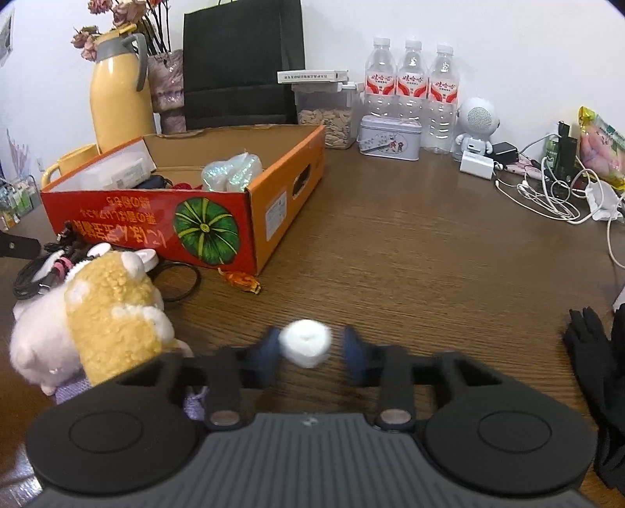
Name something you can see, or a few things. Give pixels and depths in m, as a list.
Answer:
- small white cap (307, 341): 0.142 m
- red box (219, 218): 0.194 m
- table (429, 250): 0.249 m

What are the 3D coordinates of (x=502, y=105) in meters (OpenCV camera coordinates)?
(0.395, -0.323, 0.444)

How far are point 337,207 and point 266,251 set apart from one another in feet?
0.397

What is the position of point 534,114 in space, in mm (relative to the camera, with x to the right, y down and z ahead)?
(472, -311, 422)

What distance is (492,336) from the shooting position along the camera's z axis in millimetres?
167

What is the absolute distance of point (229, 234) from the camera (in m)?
0.200

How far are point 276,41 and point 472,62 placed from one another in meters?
0.385

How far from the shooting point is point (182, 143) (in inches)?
16.33

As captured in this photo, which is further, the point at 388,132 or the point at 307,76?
the point at 388,132

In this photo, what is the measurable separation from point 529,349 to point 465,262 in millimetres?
101

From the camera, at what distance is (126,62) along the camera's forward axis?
1.298 feet

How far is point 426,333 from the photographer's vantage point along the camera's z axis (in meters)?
0.175

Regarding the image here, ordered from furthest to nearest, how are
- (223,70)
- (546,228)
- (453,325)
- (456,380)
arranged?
(223,70) → (546,228) → (453,325) → (456,380)

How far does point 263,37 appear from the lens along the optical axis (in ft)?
1.370

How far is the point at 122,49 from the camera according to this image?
0.376m

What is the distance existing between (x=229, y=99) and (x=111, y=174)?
33.8 centimetres

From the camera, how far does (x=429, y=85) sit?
0.449 m

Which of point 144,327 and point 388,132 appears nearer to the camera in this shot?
point 144,327
